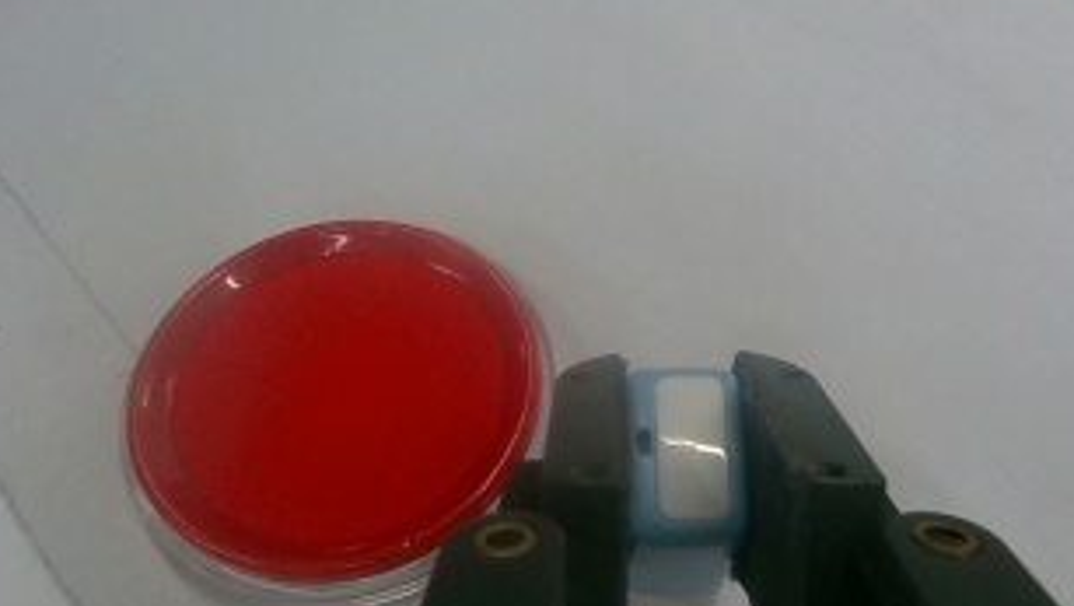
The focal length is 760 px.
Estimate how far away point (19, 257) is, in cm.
17.0
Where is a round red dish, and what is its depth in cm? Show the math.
Position in the image: (337, 390)
Edge pixels: (131, 401), (537, 401)
Size in pixels = 537 - 131 = 406 px
True size: about 7.4 cm
Depth = focal length * true size / size in pixels = 760 * 7.4 / 406 = 13.9 cm
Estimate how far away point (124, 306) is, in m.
0.165
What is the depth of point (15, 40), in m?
0.203
